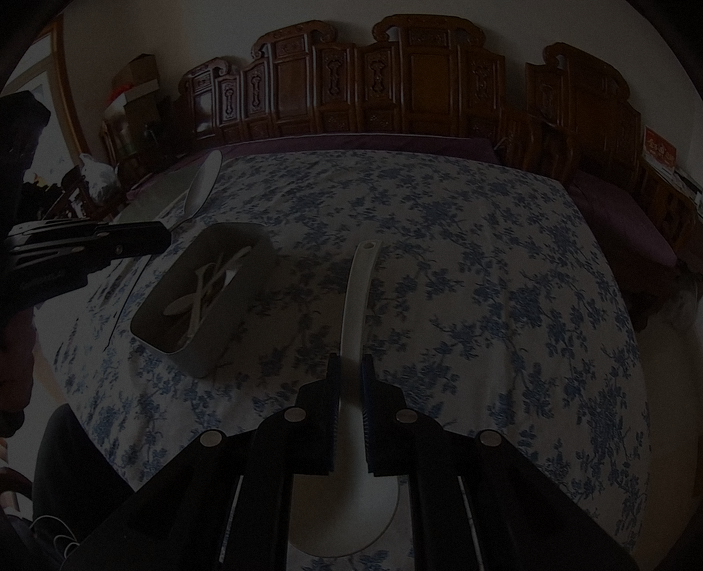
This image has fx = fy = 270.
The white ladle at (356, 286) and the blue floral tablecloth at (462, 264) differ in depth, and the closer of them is the white ladle.
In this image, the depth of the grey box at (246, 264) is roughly 11.7 inches.
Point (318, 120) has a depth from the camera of 46.6 inches.
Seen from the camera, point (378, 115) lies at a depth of 42.6 inches.
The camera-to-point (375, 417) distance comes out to 3.2 inches.
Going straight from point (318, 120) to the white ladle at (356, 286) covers 55.0 inches.
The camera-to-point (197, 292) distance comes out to 12.5 inches.
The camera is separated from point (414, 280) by 12.6 inches.
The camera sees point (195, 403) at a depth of 9.4 inches.
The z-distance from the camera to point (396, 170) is 21.0 inches.
